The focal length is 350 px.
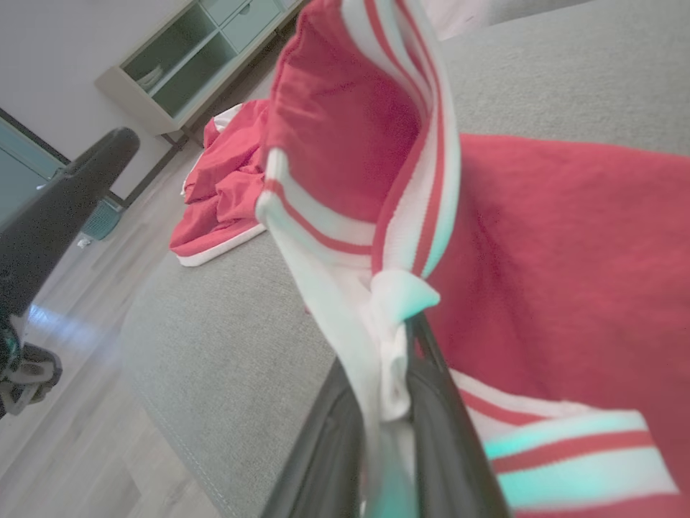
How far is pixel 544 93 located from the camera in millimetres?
234

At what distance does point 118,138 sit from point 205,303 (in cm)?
18.4

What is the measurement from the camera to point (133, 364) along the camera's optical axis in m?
0.377

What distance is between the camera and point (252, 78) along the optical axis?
2486 mm

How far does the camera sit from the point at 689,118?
0.517 feet

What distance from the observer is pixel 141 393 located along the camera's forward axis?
33.7 centimetres

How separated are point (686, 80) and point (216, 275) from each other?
1.247 ft

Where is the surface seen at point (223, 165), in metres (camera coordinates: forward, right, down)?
(0.394, -0.125, -0.097)

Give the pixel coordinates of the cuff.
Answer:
[386,339]

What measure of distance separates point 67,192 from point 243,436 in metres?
0.172

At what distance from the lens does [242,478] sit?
220mm

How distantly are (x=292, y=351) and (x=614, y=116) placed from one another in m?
0.240

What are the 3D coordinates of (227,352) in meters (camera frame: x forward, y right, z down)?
(0.288, -0.093, 0.075)

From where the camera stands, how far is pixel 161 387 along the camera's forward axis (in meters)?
0.323

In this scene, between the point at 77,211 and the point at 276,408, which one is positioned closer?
the point at 77,211

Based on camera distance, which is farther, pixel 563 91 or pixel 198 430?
pixel 198 430

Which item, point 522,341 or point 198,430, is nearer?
point 522,341

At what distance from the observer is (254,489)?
21.0 centimetres
